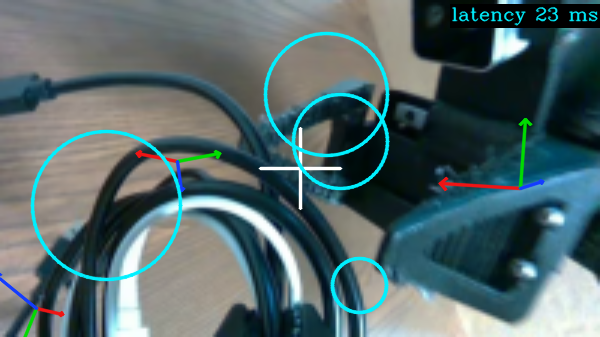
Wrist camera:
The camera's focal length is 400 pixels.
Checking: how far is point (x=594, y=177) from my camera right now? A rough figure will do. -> approx. 133 mm
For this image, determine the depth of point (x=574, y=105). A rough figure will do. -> approx. 202 mm
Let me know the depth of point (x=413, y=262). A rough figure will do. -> approx. 120 mm
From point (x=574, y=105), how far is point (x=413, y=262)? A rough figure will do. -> approx. 141 mm
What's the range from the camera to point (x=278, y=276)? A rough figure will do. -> approx. 96 mm
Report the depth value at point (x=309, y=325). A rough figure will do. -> approx. 80 mm
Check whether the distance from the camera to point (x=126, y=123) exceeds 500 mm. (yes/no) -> no
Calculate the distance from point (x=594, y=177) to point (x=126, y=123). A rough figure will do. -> approx. 320 mm
